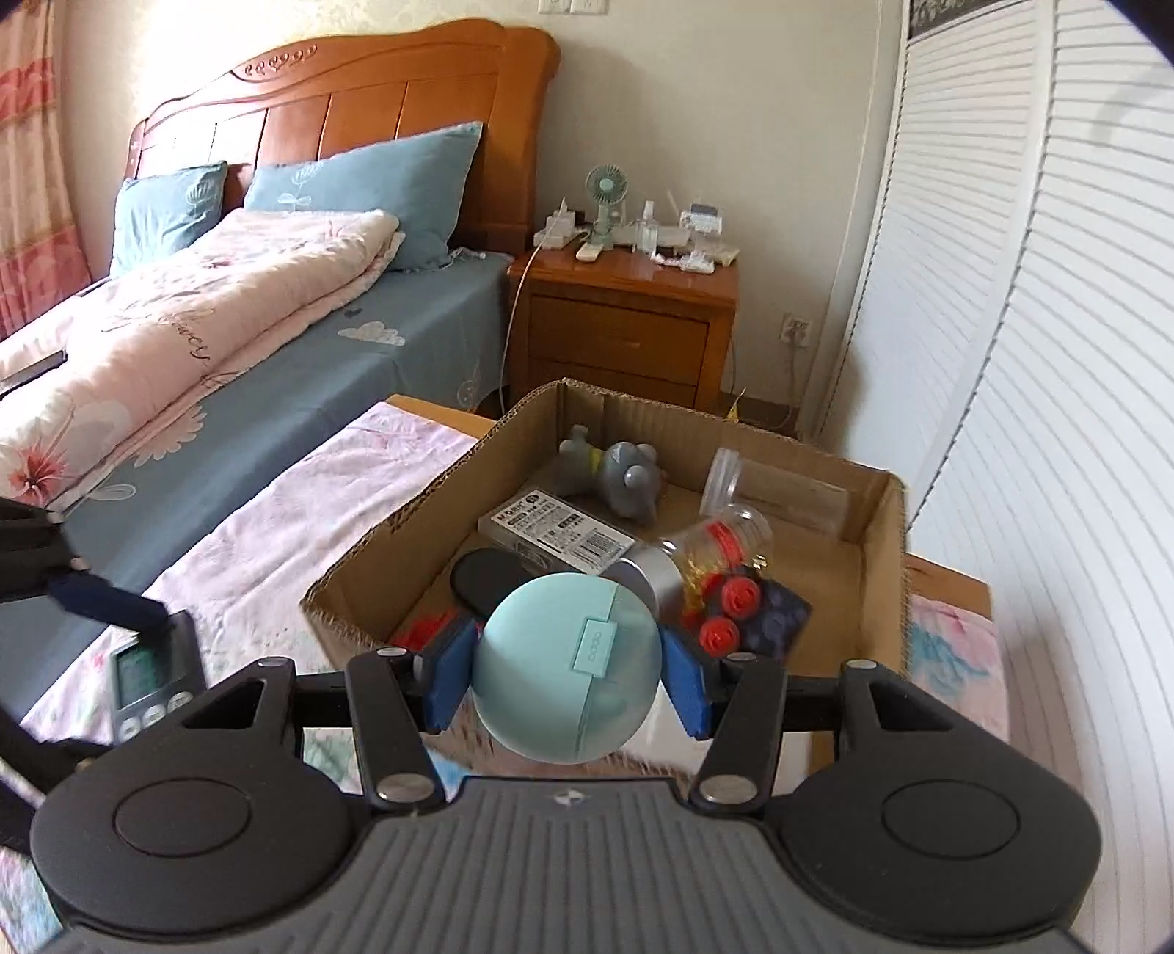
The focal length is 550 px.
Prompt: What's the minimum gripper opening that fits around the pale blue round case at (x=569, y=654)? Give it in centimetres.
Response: Around 4.4 cm, I'd say.

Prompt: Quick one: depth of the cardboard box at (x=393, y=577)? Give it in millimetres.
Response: It's 270 mm away.

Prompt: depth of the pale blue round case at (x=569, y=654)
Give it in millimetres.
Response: The pale blue round case at (x=569, y=654) sits about 124 mm away.

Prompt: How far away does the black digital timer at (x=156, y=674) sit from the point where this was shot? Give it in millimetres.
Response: Somewhere near 161 mm.

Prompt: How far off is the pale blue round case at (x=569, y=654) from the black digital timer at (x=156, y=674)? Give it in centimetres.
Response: I get 16.8 cm.

